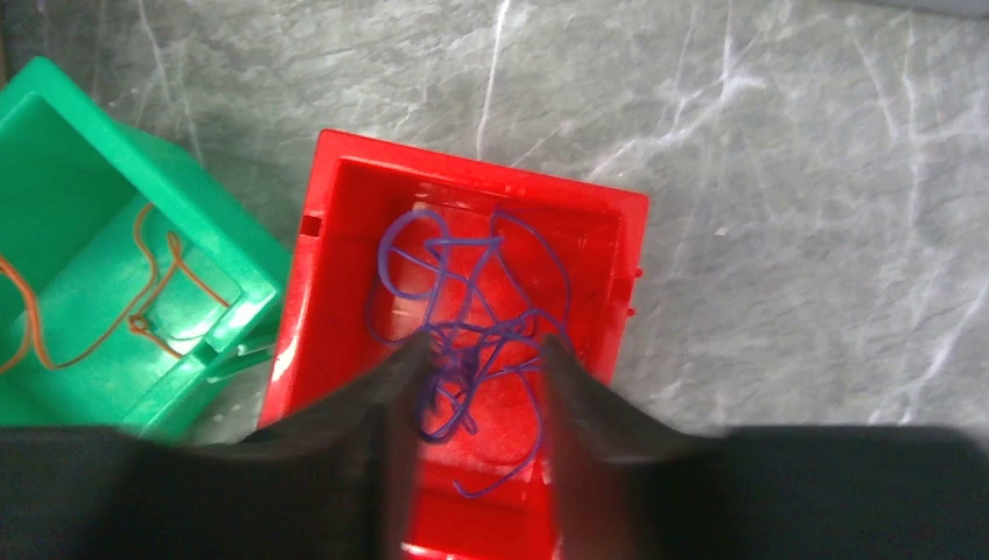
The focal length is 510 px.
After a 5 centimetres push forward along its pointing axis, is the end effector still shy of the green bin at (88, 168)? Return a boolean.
True
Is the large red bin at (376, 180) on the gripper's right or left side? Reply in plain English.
Left, I think.
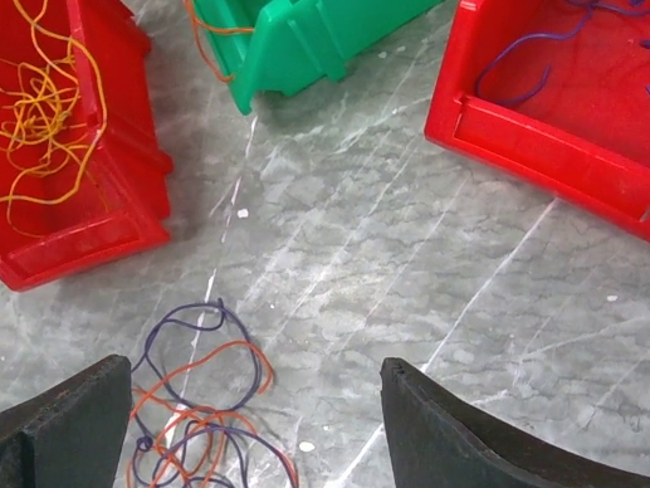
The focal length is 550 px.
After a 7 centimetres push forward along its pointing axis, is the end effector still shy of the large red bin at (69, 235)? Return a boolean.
True
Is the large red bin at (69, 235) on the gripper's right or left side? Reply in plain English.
Left, I think.
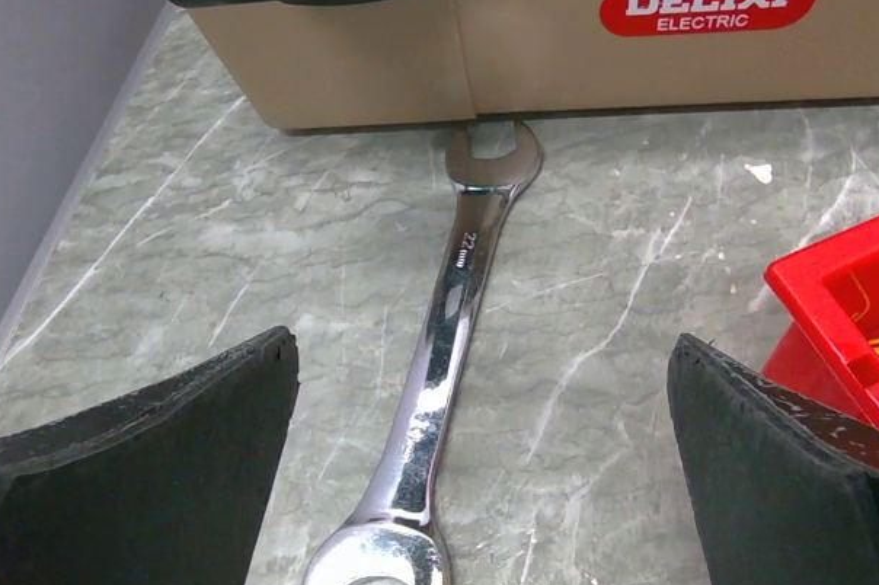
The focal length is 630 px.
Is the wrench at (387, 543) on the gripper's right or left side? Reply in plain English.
Left, I think.
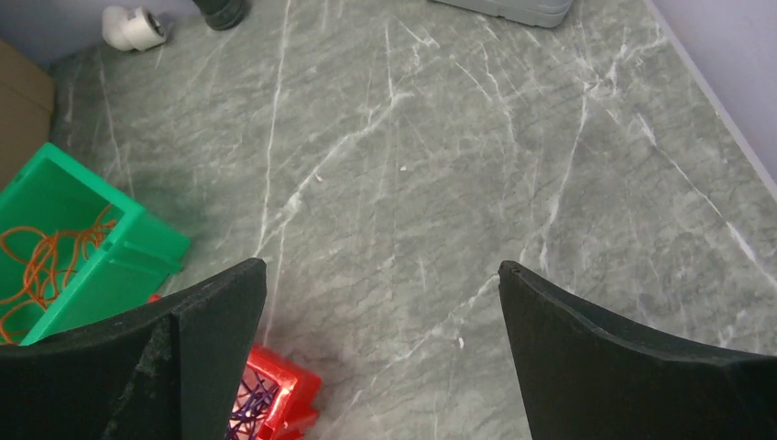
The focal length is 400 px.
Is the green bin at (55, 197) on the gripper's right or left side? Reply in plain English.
Left, I think.
